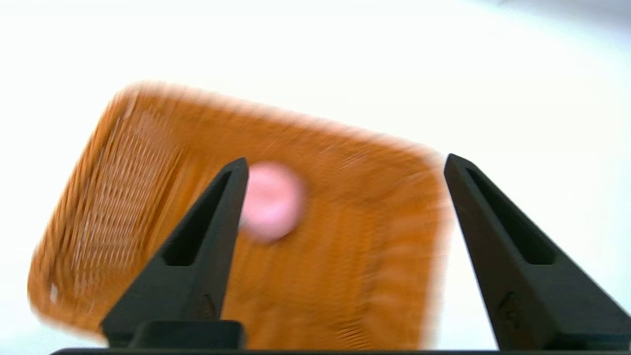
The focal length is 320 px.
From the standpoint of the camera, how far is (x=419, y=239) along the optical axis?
0.250 m

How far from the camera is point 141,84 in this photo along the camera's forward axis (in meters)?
0.378

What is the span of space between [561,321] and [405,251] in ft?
0.668

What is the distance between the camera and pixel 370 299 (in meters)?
0.289

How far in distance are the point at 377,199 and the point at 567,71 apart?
0.291m

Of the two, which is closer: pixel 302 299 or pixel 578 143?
pixel 302 299

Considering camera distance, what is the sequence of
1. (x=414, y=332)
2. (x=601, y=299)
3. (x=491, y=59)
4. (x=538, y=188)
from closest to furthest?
(x=601, y=299), (x=414, y=332), (x=538, y=188), (x=491, y=59)

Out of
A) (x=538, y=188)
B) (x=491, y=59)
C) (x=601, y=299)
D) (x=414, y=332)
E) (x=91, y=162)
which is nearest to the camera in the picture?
(x=601, y=299)

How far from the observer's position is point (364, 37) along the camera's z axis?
0.396 meters

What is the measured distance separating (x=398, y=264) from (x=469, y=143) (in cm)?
16.9

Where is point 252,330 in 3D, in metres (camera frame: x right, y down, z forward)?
(-0.058, 0.138, 0.288)

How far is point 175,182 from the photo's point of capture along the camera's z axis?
329 millimetres

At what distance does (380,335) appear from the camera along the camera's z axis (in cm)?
25.5

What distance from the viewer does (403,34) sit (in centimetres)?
39.7

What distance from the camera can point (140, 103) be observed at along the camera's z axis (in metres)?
0.278

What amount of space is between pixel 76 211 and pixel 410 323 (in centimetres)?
27.4

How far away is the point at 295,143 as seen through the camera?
27.6cm

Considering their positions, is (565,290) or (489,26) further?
(489,26)

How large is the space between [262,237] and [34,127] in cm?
30.5

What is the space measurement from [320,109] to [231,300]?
0.728ft

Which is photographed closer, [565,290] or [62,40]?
[565,290]

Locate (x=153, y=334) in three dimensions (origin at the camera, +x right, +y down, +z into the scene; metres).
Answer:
(-0.031, 0.029, 0.060)

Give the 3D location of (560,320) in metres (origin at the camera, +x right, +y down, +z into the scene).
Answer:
(0.052, 0.030, 0.067)
